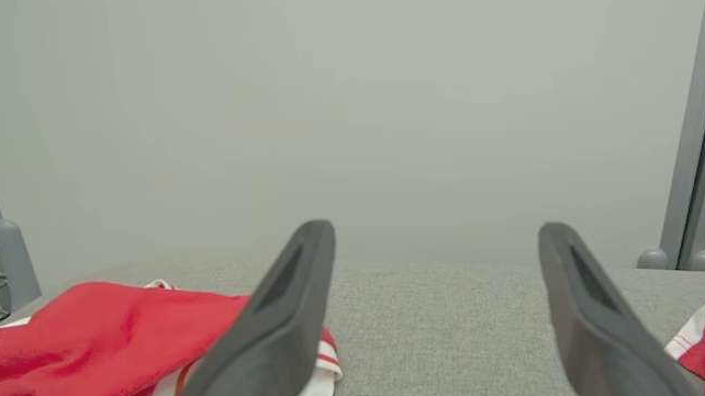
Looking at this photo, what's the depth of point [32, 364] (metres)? 0.287 metres
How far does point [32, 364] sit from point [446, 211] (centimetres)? 52.3 centimetres
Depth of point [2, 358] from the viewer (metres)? 0.291 metres
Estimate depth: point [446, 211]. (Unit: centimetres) 72.4 centimetres
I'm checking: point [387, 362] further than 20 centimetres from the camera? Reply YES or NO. YES
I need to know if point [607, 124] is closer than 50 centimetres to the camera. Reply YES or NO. NO
